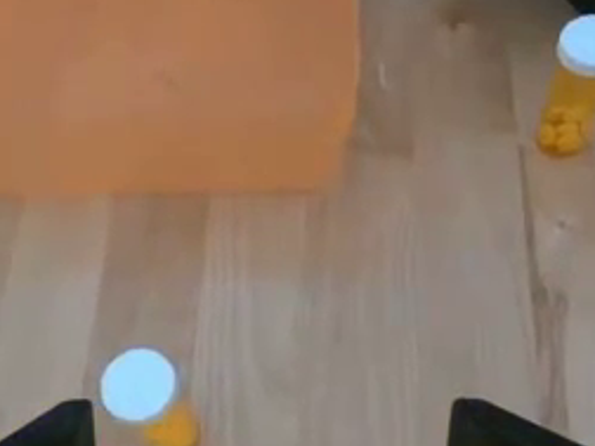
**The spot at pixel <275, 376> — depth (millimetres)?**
315 millimetres

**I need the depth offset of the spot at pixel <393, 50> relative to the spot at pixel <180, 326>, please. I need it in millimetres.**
74 millimetres

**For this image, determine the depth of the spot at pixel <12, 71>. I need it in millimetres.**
419 millimetres

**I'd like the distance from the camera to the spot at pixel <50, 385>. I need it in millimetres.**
319 millimetres

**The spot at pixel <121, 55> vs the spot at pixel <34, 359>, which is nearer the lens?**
the spot at pixel <34, 359>

